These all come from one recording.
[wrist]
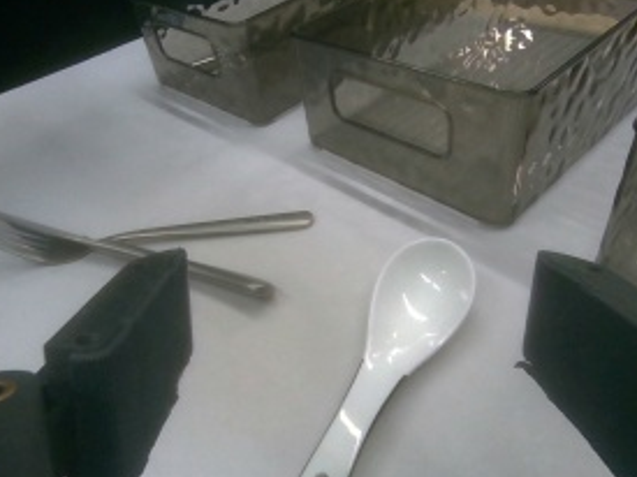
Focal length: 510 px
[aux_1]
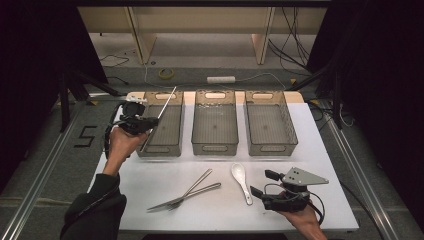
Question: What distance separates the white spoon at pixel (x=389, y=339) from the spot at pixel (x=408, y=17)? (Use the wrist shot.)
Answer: ~25.5 cm.

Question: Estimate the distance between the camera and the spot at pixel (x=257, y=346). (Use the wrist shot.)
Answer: ~22.7 cm.

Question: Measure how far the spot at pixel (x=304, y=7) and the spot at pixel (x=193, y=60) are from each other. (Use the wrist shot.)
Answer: ~9.7 cm.

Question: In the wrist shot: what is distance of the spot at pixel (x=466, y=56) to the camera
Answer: ~41.3 cm.

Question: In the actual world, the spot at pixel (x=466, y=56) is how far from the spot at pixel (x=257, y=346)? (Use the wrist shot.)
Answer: ~30.9 cm.

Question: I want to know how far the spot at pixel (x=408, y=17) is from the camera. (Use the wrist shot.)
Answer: ~36.7 cm.

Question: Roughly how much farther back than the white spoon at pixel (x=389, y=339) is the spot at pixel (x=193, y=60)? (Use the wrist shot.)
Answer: ~17.1 cm.

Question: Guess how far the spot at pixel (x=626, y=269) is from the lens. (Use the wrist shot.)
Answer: ~21.6 cm.

